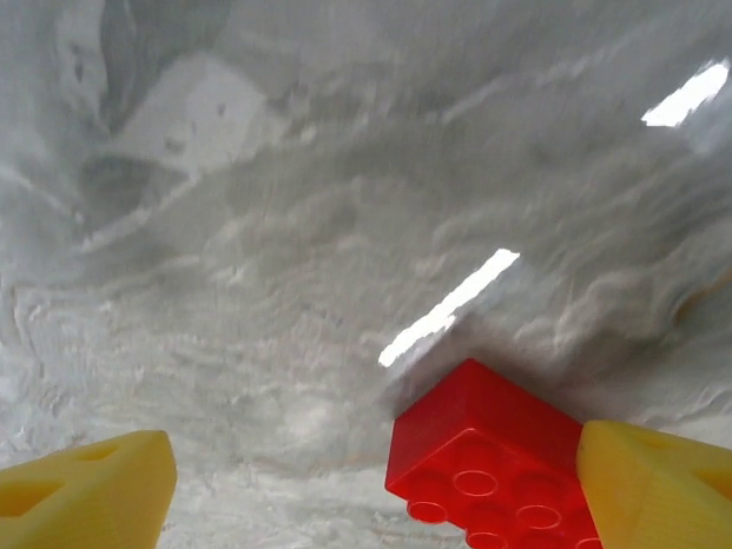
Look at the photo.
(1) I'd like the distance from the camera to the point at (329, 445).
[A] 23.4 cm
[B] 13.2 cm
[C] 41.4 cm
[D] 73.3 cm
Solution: [B]
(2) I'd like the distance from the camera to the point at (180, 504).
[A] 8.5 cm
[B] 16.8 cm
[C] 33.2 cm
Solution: [B]
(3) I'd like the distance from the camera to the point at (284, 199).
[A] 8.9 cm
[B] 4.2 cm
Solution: [A]
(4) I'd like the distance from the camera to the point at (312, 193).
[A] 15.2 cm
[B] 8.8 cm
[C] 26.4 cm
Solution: [B]
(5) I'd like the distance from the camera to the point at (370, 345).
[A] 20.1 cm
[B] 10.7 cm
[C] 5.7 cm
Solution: [B]
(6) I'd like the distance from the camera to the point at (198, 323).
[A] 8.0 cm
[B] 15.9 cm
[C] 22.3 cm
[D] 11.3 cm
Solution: [D]
